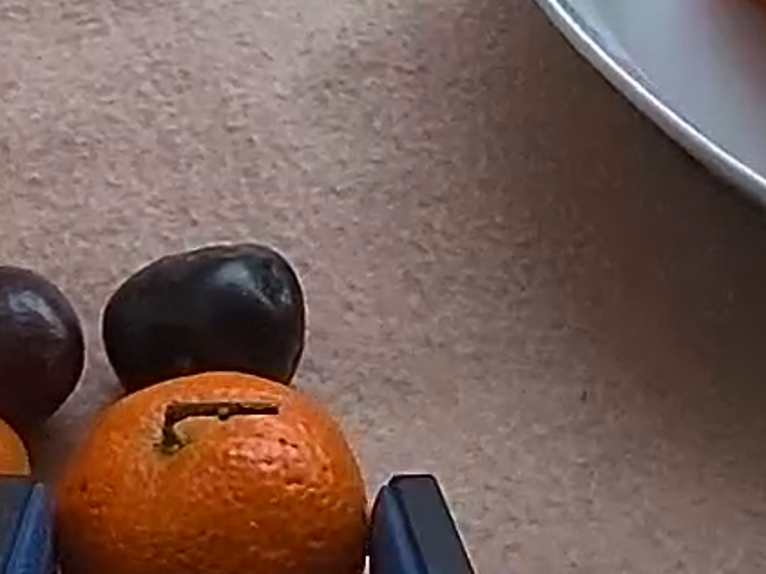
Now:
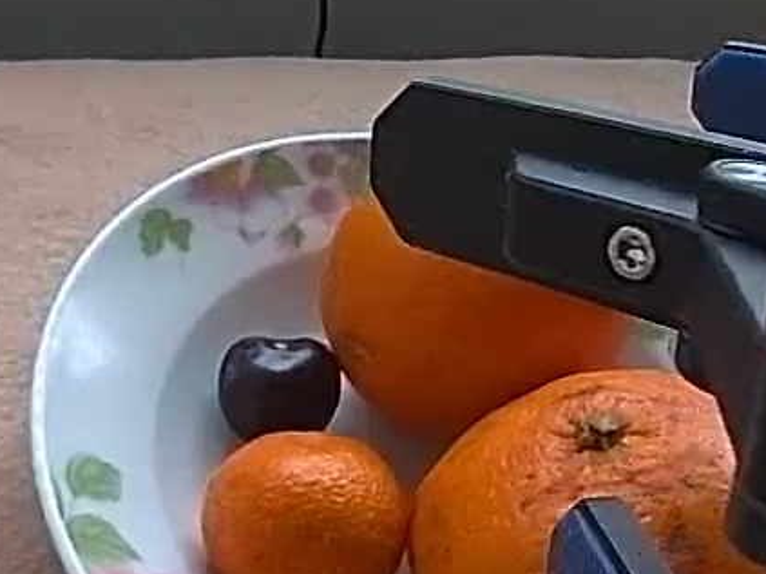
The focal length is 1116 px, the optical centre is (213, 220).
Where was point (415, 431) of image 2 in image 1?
out of view
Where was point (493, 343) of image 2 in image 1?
out of view
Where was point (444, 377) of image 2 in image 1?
out of view
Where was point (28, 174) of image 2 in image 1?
out of view
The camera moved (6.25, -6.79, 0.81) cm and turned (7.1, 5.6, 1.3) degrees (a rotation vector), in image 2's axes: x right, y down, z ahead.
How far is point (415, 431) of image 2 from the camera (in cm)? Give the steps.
In image 1: out of view, so can't triangulate
Estimated depth ≈ 23.0 cm
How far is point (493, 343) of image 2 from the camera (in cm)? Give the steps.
In image 1: out of view, so can't triangulate
Estimated depth ≈ 20.9 cm
